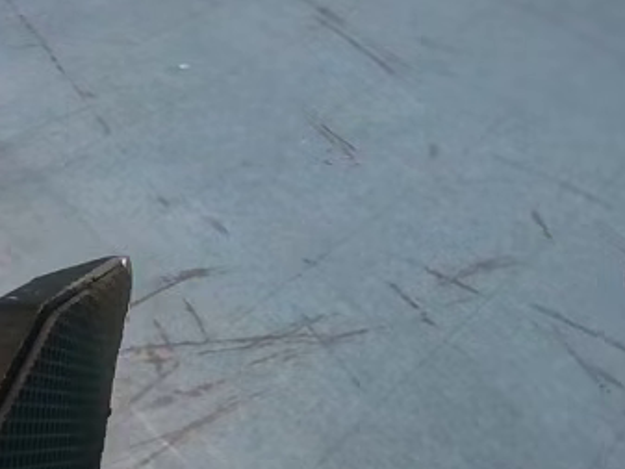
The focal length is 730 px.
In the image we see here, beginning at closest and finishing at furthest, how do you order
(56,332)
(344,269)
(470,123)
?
(56,332)
(344,269)
(470,123)

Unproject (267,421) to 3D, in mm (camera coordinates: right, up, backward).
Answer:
(-9, -37, -146)

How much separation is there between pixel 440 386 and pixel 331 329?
26mm

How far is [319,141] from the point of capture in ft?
0.679

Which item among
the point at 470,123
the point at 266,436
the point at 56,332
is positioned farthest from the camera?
the point at 470,123

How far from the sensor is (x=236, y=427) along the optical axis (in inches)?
5.70

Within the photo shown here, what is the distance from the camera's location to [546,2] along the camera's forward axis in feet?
0.886

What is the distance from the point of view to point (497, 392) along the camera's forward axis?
0.499ft

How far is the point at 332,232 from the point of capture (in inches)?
7.19

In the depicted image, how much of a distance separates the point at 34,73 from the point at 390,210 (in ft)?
0.404

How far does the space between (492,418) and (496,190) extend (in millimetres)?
69

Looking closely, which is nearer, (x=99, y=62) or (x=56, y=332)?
(x=56, y=332)

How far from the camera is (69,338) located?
0.081 meters

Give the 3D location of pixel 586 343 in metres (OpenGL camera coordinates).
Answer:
(0.059, -0.024, -0.161)

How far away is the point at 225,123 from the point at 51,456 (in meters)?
0.147

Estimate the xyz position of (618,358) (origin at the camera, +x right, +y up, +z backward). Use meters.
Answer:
(0.065, -0.027, -0.158)

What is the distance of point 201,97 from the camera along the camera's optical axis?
221 millimetres

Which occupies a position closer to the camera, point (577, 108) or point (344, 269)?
point (344, 269)

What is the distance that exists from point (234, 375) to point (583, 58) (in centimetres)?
16.5

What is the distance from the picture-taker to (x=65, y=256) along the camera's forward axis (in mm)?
173

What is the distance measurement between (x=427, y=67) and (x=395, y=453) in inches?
5.35

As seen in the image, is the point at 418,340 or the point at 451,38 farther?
the point at 451,38

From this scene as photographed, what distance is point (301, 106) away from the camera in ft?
0.718
